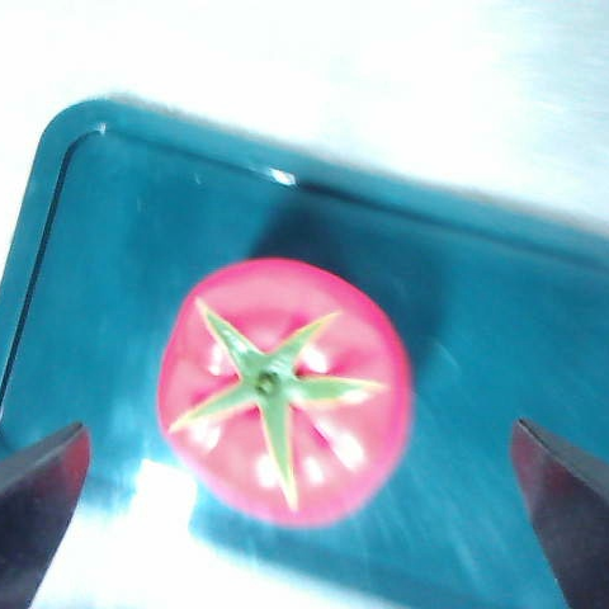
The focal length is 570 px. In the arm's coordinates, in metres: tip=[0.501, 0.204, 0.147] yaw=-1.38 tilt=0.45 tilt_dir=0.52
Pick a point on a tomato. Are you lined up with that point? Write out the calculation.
Tomato: at (284, 392)
Going straight down, the gripper lands at: (319, 418)
Gap right in the picture ≈ -0.010 m
Gap up in the picture ≈ 0.007 m
Picture right, in the arm's axes = (cos(yaw), sin(yaw)) = (cos(-1.38), sin(-1.38)) = (0.190, -0.982)
Picture up, in the arm's axes = (-sin(yaw), cos(yaw)) = (0.982, 0.190)
Move = gap right × picture right + gap up × picture up = -0.010 × (0.190, -0.982) + 0.007 × (0.982, 0.190) = (0.005, 0.011) m
New position = tip + move = (0.501, 0.204) + (0.005, 0.011) = (0.506, 0.215) m
Length of the move = √(0.005² + 0.011²) = 0.012 m
Lined up (within 0.02 m)? 0.012 < 0.02, so yes
